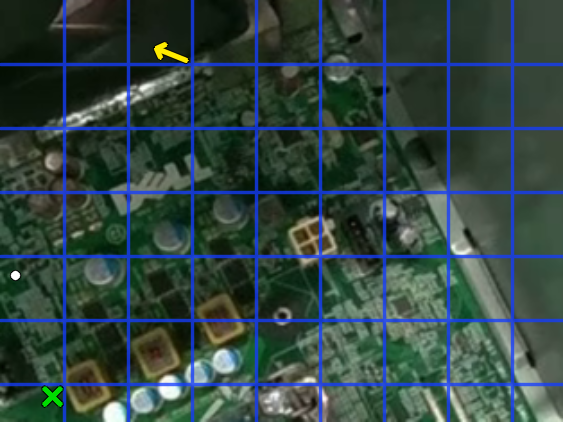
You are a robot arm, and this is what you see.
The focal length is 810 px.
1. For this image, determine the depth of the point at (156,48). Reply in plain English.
Looks like 17.3 cm.
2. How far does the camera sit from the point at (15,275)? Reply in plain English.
Approximately 22.2 cm.
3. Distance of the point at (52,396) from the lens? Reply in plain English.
It's 21.7 cm away.
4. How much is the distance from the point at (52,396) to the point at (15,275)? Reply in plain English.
Somewhere around 3.3 cm.
